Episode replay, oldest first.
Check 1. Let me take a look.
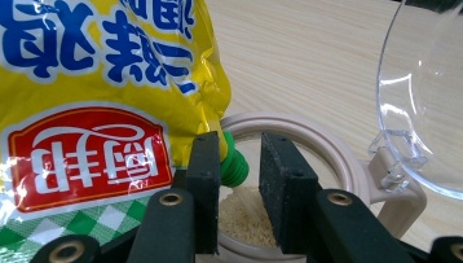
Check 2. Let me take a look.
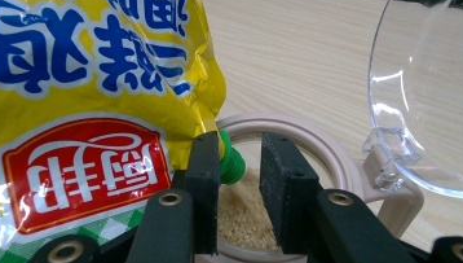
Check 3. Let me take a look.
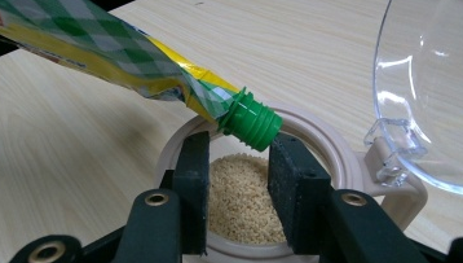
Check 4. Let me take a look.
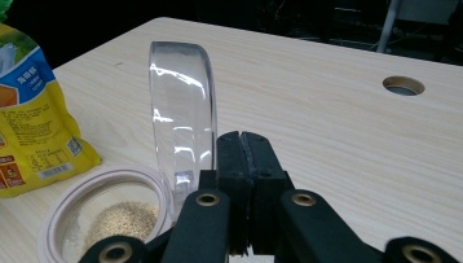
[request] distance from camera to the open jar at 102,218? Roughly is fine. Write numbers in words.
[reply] Eighteen centimetres.
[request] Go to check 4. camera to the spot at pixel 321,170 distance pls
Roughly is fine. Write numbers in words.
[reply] Twenty-nine centimetres.
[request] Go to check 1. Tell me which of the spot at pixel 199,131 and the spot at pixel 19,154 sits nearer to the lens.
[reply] The spot at pixel 19,154.
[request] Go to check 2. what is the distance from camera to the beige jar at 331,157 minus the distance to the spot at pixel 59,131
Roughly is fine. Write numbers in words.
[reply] Five centimetres.
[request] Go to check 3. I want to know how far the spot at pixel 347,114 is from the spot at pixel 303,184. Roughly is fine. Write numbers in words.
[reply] Twenty-one centimetres.
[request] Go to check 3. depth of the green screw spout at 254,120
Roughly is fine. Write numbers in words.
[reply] Ten centimetres.
